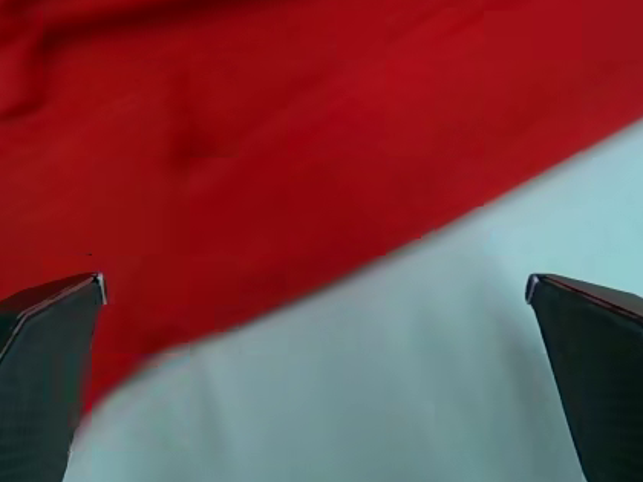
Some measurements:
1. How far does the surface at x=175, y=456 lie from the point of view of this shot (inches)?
6.1 inches
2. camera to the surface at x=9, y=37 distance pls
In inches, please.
8.2 inches
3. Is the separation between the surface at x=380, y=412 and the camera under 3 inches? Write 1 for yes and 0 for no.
0
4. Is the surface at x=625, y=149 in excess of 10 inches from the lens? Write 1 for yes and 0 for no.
0
